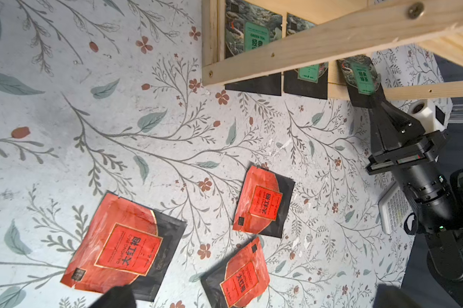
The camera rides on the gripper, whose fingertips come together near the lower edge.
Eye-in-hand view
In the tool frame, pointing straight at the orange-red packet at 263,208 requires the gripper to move down.
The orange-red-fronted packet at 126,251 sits 0.19 m from the gripper's fingertips.
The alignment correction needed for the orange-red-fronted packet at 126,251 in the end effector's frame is 0.12 m left and 0.10 m down.
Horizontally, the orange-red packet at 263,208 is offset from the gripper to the right.
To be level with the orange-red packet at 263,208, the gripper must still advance 0.21 m.
